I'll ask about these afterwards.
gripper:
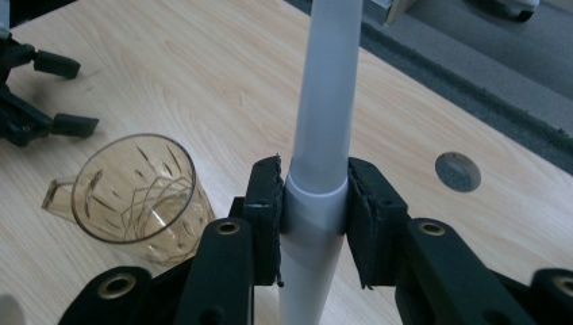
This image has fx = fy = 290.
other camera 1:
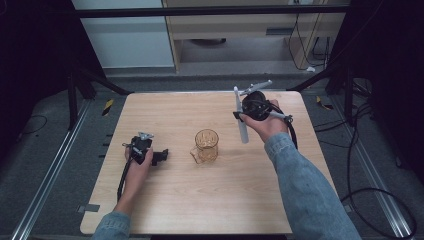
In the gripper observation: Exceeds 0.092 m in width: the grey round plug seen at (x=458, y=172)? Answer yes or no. no
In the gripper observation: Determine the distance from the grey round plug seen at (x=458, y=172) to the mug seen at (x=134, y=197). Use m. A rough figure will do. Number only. 0.33
